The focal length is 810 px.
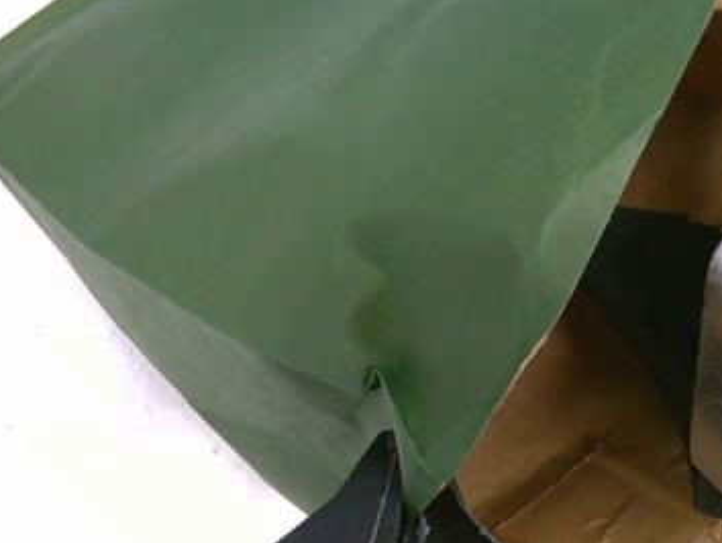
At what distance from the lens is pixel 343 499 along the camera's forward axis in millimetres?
107

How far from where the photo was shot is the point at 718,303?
9.7 cm

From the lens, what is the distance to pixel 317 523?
9.8cm

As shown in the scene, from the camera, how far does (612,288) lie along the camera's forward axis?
0.207 m

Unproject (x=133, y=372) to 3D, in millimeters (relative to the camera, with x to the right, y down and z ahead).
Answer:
(-97, 44, 353)

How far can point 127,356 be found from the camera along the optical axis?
0.354 meters

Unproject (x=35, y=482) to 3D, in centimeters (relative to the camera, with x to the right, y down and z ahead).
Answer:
(-13.4, 8.7, 33.5)

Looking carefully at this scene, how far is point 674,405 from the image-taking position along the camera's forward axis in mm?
186

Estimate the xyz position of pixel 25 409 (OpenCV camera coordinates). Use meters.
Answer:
(-0.138, 0.057, 0.340)

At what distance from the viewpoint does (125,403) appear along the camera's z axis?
1.148ft

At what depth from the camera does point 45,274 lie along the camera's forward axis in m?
0.351

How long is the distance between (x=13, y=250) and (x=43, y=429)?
0.249 ft

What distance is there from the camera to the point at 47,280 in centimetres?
35.1
